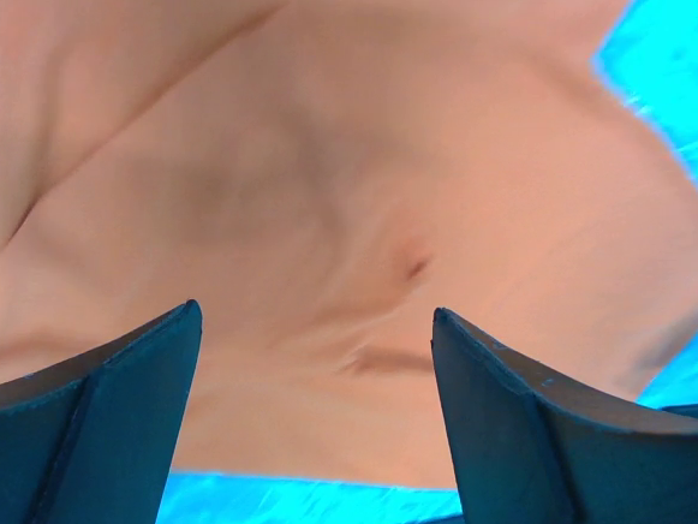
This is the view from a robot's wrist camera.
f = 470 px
Give me the range from the camera to the point at [638, 376]. Reply in plain English.
Maybe 0.488 meters.
Estimate the depth separation of the point at [279, 137] relative to the point at [667, 463]. Reply in plain English.
The point at [279, 137] sits 0.152 meters further back.
Relative to the camera, is the point at [672, 178] nearer than the point at [395, 220]? (yes/no)
No.
How far does the camera sit from the point at [645, 138]? Reply in plain English.
I'd estimate 0.303 meters.
What's the straight distance from the point at [645, 138] over to the point at [82, 174]? Reply in plain English.
0.321 meters
depth from camera for the point at [82, 174]
Reply in plain English.
About 0.174 meters.
How far do you reckon the point at [279, 137] is from the point at [638, 376]? Reply in plain English.
Looks like 0.468 meters.
